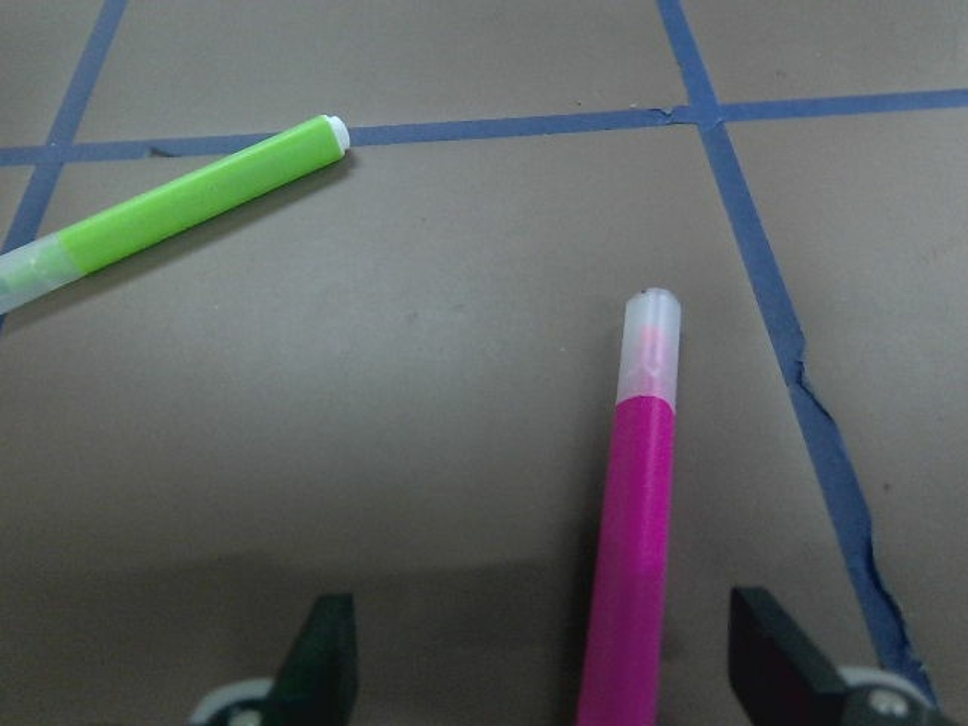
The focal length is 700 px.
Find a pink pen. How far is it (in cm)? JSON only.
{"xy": [620, 679], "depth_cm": 14.5}
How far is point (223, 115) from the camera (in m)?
0.265
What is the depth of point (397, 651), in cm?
16.1
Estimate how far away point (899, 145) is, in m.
0.245
